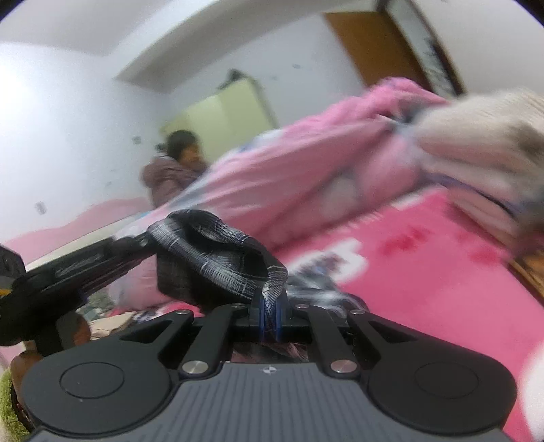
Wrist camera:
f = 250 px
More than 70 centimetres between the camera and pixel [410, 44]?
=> yes
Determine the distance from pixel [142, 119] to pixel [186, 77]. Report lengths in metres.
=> 0.828 metres
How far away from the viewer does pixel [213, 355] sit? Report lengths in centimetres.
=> 6.2 centimetres
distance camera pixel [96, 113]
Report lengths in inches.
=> 61.4 inches
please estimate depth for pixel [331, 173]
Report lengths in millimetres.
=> 701 millimetres
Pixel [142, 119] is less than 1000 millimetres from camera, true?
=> no
